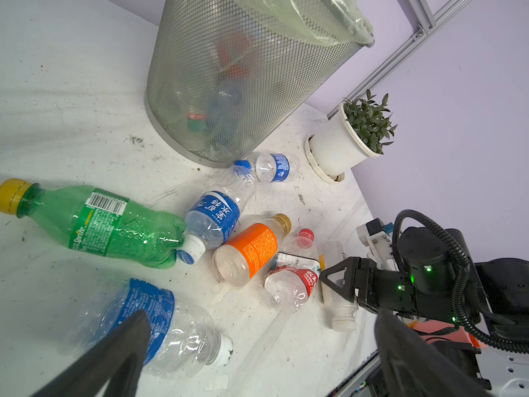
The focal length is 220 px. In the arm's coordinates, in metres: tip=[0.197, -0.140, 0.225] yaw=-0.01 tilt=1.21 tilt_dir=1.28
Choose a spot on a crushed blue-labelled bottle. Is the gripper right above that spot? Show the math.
Crushed blue-labelled bottle: pixel (158, 323)
Going straight down, the gripper lands at: (137, 357)
Offset right in the picture ≈ -0.002 m
Offset up in the picture ≈ 0.021 m
Picture right, in the arm's axes = (cos(yaw), sin(yaw)) = (cos(-0.01), sin(-0.01)) = (1.000, -0.010)
Picture up, in the arm's axes = (-sin(yaw), cos(yaw)) = (0.010, 1.000)
Move = offset right × picture right + offset up × picture up = -0.002 × (1.000, -0.010) + 0.021 × (0.010, 1.000) = (-0.002, 0.021) m
Goal = tip + move = (0.197, -0.140) + (-0.002, 0.021) = (0.195, -0.119) m
Distance to move = √((-0.002)² + 0.021²) = 0.021 m
Lined up (within 0.02 m)? 0.021 ≥ 0.02, so no
